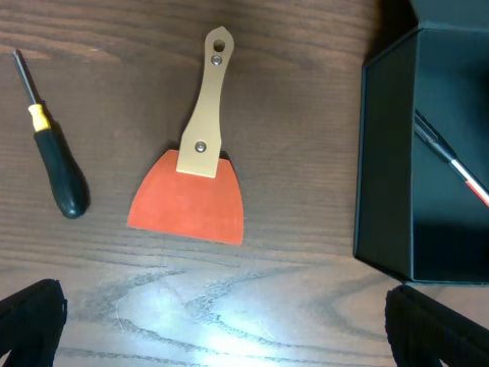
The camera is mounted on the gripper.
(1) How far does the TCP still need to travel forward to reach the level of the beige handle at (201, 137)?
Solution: 19.6 cm in the pointing direction.
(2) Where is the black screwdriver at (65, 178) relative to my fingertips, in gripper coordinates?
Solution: It's 13.0 cm to the left, 4.1 cm down and 17.0 cm forward in the gripper's frame.
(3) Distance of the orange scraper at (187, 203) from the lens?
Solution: Estimated at 27.9 cm.
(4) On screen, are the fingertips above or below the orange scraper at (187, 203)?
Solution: The fingertips appear below the orange scraper at (187, 203) in the shot.
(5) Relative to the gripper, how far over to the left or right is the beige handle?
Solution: Best guess: 2.2 cm to the left.
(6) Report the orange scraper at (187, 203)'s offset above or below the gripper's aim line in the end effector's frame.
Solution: The TCP, moving up or down in the end effector's frame to center on the orange scraper at (187, 203), needs to go 6.5 cm down.
